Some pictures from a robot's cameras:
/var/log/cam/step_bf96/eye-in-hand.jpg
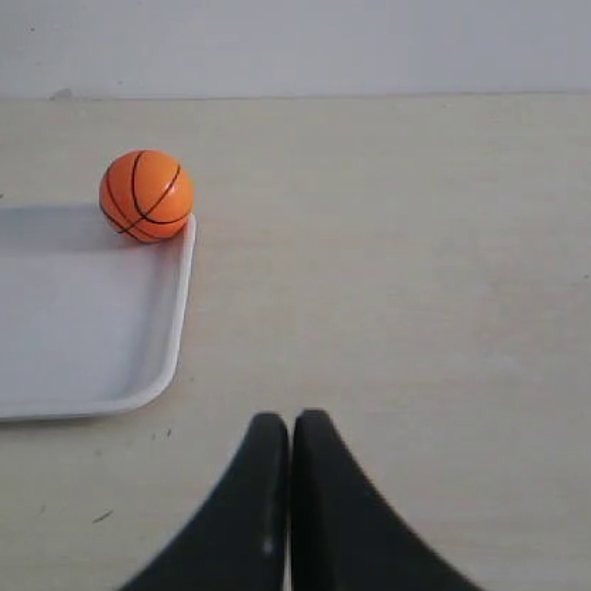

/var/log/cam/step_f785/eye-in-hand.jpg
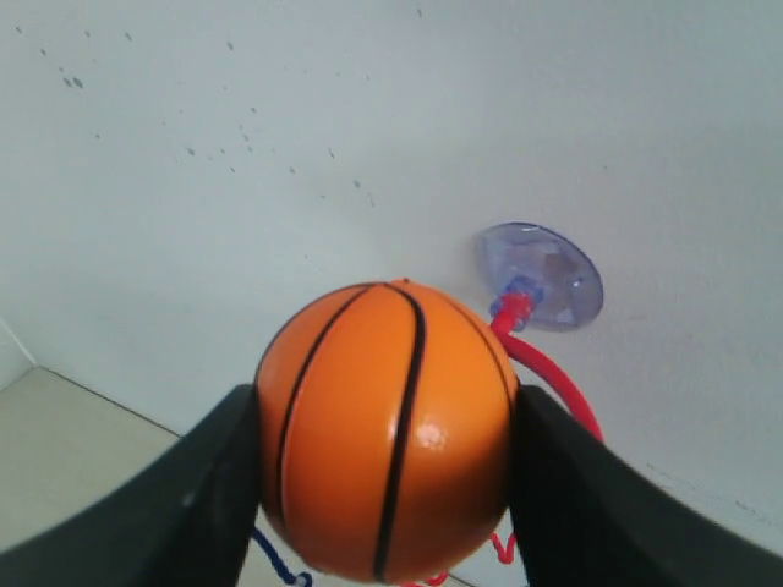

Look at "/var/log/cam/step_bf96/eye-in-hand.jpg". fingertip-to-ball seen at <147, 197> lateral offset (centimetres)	left by 8.5
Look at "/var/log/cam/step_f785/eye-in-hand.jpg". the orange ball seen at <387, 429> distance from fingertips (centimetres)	2.5
